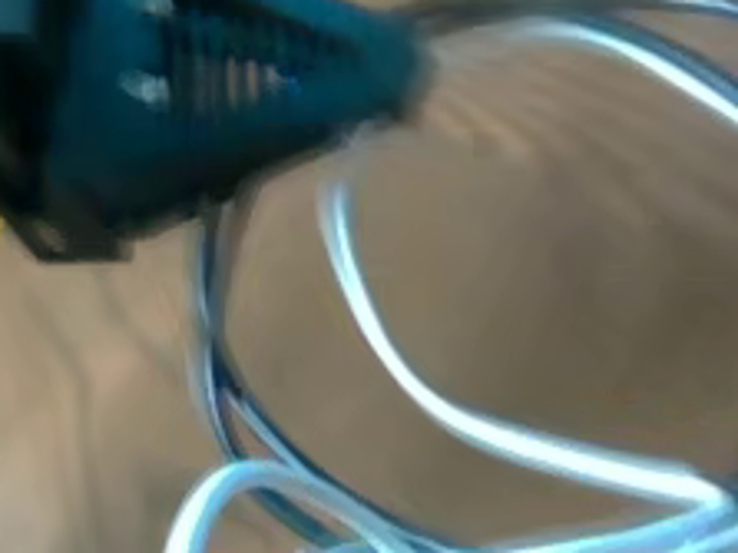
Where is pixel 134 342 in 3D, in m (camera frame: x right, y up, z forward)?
(-0.134, -0.038, 0.602)

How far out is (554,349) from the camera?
403mm

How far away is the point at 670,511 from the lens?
32.8 centimetres

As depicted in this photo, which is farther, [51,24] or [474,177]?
[474,177]

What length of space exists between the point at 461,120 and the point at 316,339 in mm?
136

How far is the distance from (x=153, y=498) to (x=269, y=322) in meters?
0.104

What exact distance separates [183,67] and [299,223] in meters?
0.346

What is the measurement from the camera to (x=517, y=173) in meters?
0.490

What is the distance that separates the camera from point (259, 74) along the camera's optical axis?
243 mm

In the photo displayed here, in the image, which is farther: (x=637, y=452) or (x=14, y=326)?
(x=14, y=326)

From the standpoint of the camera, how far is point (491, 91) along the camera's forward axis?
0.554m

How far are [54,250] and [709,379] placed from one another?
0.207 m

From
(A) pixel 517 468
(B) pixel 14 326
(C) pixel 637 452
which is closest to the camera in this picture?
(C) pixel 637 452

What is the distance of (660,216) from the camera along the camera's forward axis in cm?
41.9

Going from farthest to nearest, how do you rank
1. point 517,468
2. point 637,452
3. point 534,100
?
1. point 534,100
2. point 517,468
3. point 637,452

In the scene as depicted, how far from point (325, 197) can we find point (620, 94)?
0.534 ft

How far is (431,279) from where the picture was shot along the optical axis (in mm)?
476

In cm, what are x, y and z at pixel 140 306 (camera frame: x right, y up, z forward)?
(-13.7, -1.8, 63.3)

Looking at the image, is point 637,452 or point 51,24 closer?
point 51,24

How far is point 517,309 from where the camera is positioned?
428mm

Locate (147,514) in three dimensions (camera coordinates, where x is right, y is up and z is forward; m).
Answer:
(-0.101, -0.109, 0.480)

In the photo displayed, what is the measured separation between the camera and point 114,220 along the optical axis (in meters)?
0.242

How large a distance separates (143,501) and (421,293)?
0.523 feet
